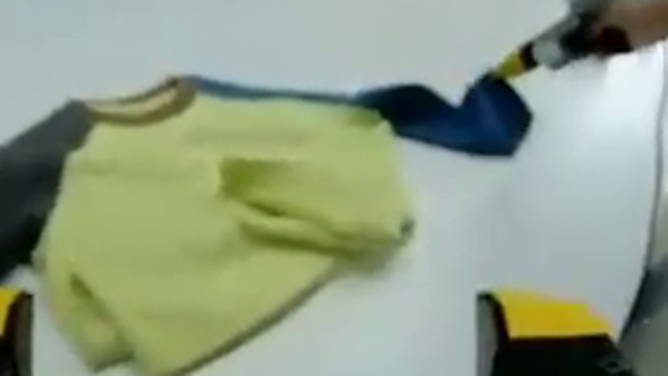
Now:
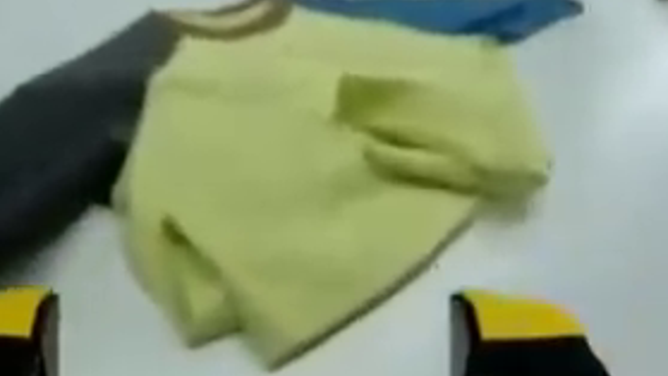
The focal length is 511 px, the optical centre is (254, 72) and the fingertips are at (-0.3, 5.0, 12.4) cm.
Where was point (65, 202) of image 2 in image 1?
out of view
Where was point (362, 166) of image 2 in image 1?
[237, 233]
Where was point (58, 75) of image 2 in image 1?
out of view
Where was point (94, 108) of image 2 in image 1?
[21, 186]
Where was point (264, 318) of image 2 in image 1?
[148, 351]
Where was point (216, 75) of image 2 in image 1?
[118, 158]
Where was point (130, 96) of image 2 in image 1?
[50, 176]
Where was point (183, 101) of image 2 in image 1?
[90, 180]
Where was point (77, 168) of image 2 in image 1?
[5, 235]
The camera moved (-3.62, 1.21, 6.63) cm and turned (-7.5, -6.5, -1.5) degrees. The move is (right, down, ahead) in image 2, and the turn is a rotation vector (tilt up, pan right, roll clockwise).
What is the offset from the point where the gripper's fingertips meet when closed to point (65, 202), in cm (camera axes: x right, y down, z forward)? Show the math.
Match in image 1: out of view, so can't triangulate
Estimated depth ≈ 22.8 cm
Right of the camera ≈ -9.1 cm
Down from the camera ≈ 6.2 cm
Offset = (right, down, depth) − fingertips = (-9.1, 6.2, 22.8) − (-0.3, 5.0, 12.4) = (-8.8, 1.2, 10.4) cm
Between the fingers? no
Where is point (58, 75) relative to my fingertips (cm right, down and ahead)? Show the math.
Match in image 1: out of view, so can't triangulate
Estimated depth ≈ 33.4 cm
Right of the camera ≈ -13.5 cm
Down from the camera ≈ 0.2 cm
Offset = (right, down, depth) − fingertips = (-13.5, 0.2, 33.4) − (-0.3, 5.0, 12.4) = (-13.2, -4.8, 21.0) cm
Between the fingers? no
